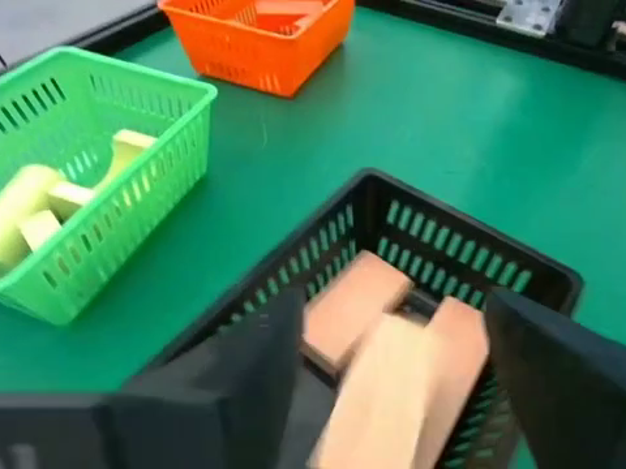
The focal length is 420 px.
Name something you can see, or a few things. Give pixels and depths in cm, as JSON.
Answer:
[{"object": "block", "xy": [404, 378], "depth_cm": 14.7}]

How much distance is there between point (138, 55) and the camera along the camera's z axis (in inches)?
15.07

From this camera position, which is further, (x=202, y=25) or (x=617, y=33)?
(x=617, y=33)

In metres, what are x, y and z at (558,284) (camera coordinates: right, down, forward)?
(0.102, 0.021, 0.166)

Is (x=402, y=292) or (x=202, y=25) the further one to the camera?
(x=202, y=25)

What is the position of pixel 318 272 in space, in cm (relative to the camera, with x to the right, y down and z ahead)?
(0.3, 1.8, 20.0)

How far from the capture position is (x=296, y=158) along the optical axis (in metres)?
0.295

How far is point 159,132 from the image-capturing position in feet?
0.909

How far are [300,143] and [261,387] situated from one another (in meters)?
0.249

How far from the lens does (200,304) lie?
0.725ft

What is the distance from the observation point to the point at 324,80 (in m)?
0.359

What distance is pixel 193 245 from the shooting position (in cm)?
24.6

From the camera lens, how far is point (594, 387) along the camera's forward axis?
0.060m

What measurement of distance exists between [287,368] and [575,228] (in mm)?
239

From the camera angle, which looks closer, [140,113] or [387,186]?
[387,186]

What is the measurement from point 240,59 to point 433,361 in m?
0.270

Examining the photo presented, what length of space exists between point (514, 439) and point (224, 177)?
0.728 ft

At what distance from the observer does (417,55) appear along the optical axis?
389 mm
